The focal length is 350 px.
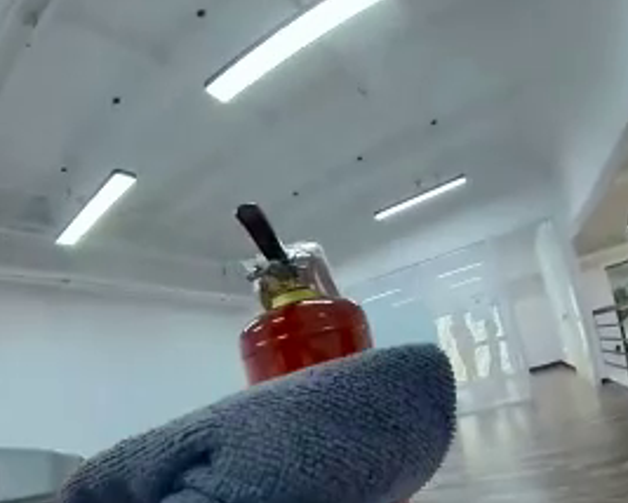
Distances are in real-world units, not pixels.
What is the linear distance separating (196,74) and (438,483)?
12.907 feet

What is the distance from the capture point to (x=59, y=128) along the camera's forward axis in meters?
2.791

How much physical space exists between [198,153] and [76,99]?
1.475 m

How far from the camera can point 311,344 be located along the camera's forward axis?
10.97 inches

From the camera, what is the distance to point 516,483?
2.014m

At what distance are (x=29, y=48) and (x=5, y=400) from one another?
3.333m

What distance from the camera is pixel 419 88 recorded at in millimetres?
3938

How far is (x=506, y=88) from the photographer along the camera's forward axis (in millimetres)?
4027

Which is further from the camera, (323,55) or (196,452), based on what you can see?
(323,55)

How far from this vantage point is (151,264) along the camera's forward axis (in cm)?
492.4

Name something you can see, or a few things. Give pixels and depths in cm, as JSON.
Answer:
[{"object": "grey knitted cloth", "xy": [285, 440], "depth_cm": 6.3}]

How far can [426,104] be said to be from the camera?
4.210 m

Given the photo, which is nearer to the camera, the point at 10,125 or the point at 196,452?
the point at 196,452

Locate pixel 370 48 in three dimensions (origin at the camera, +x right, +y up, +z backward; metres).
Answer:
(0.560, 1.895, -3.295)

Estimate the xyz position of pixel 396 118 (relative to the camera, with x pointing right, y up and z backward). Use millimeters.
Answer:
(992, 1591, -4350)

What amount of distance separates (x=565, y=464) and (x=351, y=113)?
3848 millimetres

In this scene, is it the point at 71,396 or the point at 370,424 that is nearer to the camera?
the point at 370,424

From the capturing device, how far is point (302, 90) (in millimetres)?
3579
